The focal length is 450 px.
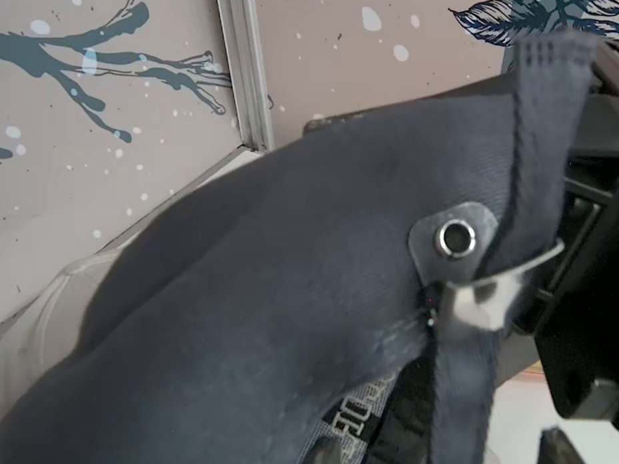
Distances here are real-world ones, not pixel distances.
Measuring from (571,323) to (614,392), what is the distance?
18mm

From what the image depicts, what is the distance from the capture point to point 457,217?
0.243 feet

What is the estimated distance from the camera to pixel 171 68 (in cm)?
74.2

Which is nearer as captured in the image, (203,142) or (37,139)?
(37,139)

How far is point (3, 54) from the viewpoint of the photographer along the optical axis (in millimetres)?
570

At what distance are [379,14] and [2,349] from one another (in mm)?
540

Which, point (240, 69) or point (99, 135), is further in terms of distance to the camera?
point (240, 69)

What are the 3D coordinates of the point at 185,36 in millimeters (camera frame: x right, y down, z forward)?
(-178, -282, 745)

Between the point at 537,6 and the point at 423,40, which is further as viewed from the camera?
the point at 423,40

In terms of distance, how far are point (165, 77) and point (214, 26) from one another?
120mm

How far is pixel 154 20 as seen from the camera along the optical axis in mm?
694

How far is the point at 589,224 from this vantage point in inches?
3.62

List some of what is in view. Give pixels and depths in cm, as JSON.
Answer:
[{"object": "metal eyelet", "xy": [456, 239], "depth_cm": 7.4}]

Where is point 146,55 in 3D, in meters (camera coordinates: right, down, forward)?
(-0.217, -0.236, 0.703)

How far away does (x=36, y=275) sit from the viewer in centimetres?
66.2

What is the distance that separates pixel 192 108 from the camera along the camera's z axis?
0.793 m

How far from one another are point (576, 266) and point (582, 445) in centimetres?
41.1

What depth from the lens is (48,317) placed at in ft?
1.526
